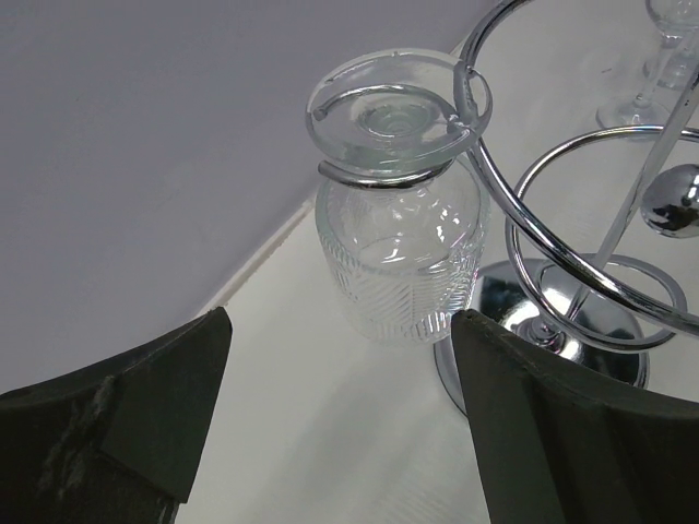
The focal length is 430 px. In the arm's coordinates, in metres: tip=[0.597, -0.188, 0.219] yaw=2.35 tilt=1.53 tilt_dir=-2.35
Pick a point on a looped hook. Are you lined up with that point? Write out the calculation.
Looped hook: pixel (381, 176)
Spot straight below the gripper: (388, 454)
Offset right in the image: about 0.022 m
Offset up in the image: about 0.015 m
Image right, in the arm's axes = (cos(yaw), sin(yaw)) = (cos(2.35), sin(2.35)) = (-0.703, 0.711)
Image up, in the arm's axes = (-sin(yaw), cos(yaw)) = (-0.711, -0.703)
Move = offset right * image right + offset up * image up = 0.022 * (-0.703, 0.711) + 0.015 * (-0.711, -0.703) = (-0.026, 0.005) m
Goal = tip + move = (0.597, -0.188) + (-0.026, 0.005) = (0.571, -0.183) m
Length of the move = sqrt((-0.026)^2 + 0.005^2) = 0.026 m
Lined up (within 0.02 m)? 0.026 >= 0.02, so no
